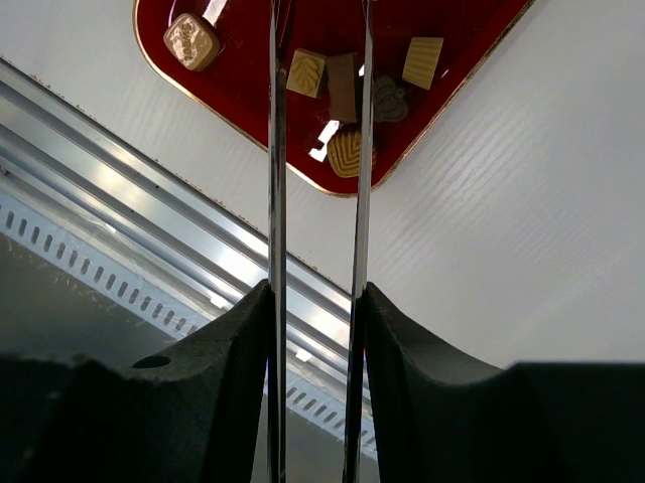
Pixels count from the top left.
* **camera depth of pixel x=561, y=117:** 220 millimetres.
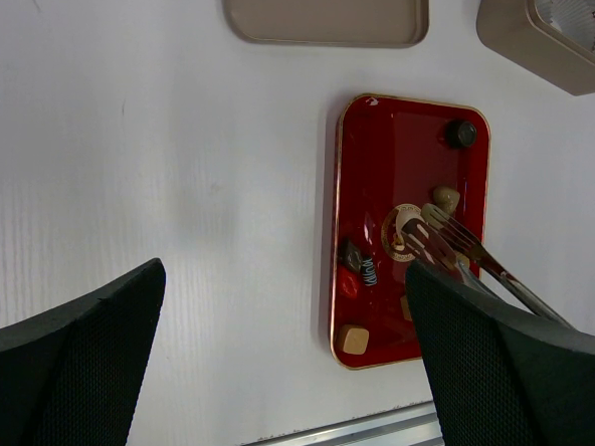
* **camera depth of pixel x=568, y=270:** 479 millimetres.
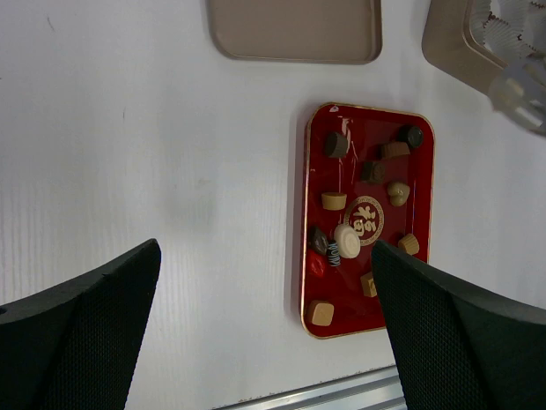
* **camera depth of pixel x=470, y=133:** 445 millimetres.
